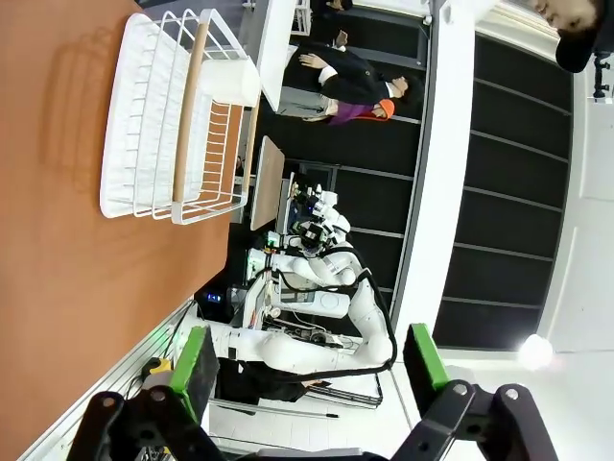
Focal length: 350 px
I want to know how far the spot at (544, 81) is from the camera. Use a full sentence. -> In camera coordinates, the spot at (544, 81) has a depth of 339.0 centimeters.
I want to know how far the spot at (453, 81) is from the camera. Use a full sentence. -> In camera coordinates, the spot at (453, 81) has a depth of 341.8 centimeters.
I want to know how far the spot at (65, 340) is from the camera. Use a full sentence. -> In camera coordinates, the spot at (65, 340) has a depth of 37.4 centimeters.
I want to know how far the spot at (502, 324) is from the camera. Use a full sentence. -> In camera coordinates, the spot at (502, 324) has a depth of 394.3 centimeters.
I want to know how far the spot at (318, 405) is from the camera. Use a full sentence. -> In camera coordinates, the spot at (318, 405) has a depth of 306.0 centimeters.
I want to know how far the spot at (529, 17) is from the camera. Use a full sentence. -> In camera coordinates, the spot at (529, 17) has a depth of 295.7 centimeters.
